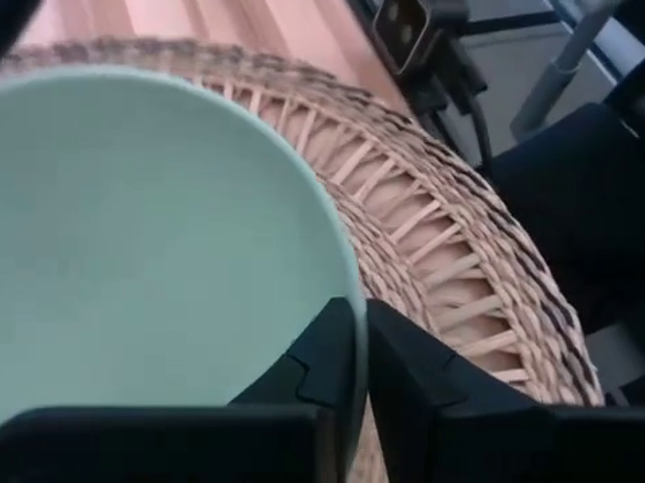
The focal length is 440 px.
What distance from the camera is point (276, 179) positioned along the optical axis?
0.12m

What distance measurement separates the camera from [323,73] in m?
0.26

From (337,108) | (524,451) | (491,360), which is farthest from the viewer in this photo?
(337,108)

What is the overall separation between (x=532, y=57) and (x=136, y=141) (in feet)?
6.07

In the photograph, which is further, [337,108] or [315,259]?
[337,108]

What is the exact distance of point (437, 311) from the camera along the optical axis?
204 millimetres

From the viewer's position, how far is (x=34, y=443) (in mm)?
35

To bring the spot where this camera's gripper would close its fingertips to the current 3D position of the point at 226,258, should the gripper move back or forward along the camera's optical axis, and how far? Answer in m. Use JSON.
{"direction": "forward", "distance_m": 0.026}

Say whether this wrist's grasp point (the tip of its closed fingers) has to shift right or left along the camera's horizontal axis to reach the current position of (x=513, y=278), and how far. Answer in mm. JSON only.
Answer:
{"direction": "right", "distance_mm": 85}

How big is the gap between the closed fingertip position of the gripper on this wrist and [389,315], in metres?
0.02

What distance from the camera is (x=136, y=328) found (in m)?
0.14

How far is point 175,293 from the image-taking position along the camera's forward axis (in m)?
0.14

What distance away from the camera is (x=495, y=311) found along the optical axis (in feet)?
0.68

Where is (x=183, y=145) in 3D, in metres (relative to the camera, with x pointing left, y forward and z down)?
(0.041, 0.129, -0.028)

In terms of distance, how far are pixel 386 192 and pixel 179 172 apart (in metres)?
0.13

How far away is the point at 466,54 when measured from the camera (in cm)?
24.3

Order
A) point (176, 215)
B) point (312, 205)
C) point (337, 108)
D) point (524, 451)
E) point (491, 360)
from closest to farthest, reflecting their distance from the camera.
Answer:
1. point (524, 451)
2. point (312, 205)
3. point (176, 215)
4. point (491, 360)
5. point (337, 108)

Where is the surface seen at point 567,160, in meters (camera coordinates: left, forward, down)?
(-0.320, 0.568, -0.106)

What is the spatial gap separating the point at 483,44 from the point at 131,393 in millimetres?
1807

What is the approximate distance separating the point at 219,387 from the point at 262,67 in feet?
0.63

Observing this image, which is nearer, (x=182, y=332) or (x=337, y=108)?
(x=182, y=332)

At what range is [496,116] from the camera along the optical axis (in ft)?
4.78

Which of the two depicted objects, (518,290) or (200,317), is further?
(518,290)

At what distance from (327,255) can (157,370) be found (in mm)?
70

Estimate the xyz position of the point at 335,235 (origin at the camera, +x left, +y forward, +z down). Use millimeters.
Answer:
(-3, 105, -1)

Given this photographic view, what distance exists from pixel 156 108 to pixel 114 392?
8.9 centimetres

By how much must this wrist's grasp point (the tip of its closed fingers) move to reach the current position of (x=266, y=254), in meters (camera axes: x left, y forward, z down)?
(0.026, 0.020, -0.016)
